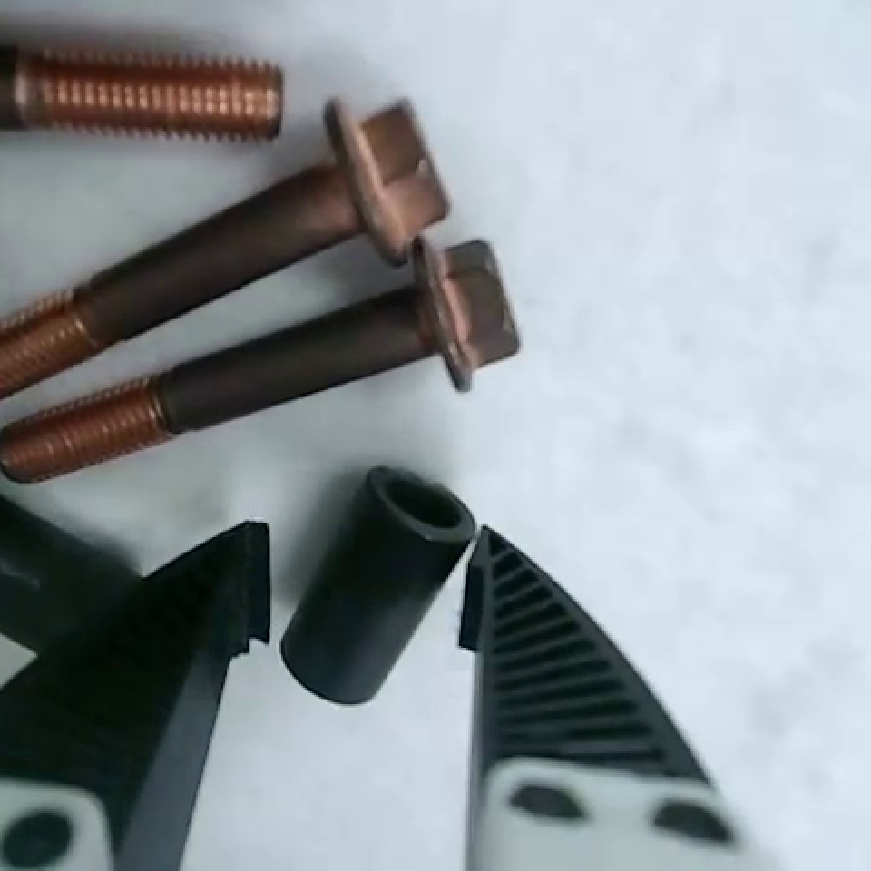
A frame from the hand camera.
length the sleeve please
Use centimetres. 3.6 cm
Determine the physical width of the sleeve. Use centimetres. 1.6 cm
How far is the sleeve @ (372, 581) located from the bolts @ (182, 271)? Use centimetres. 4.9 cm
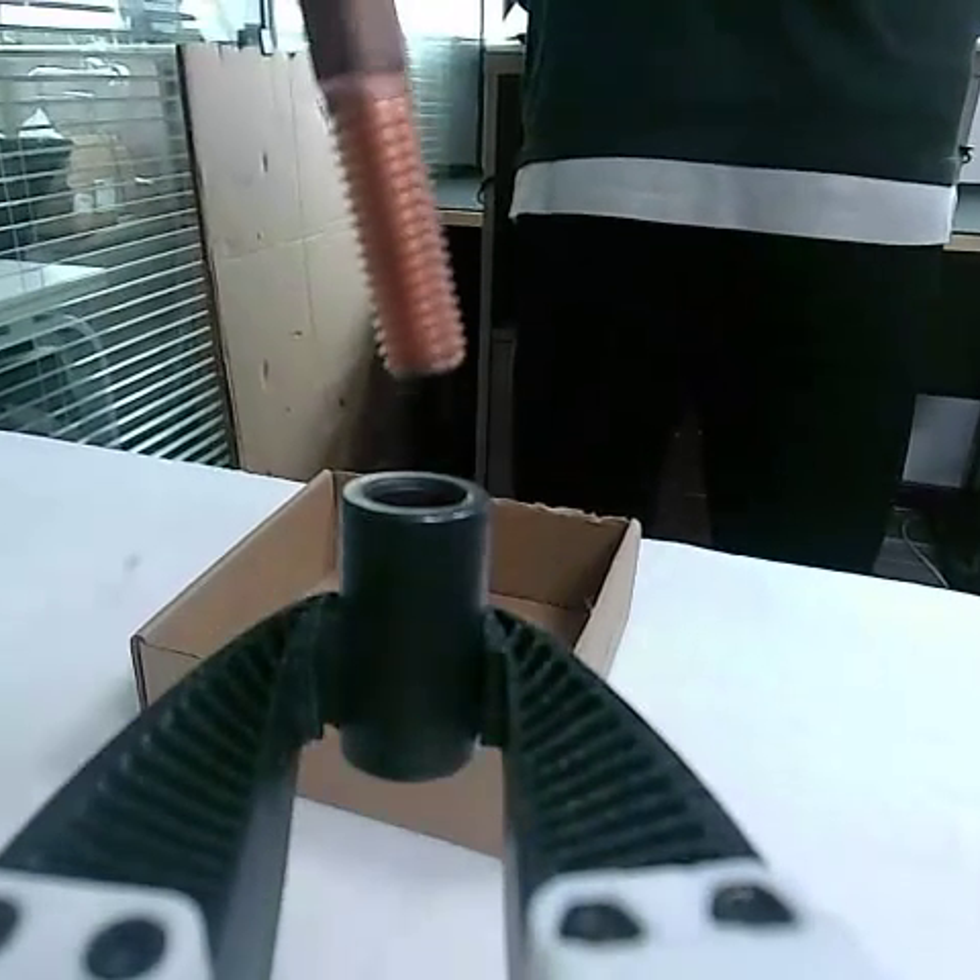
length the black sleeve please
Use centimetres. 4.6 cm
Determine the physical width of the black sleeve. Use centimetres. 2.0 cm
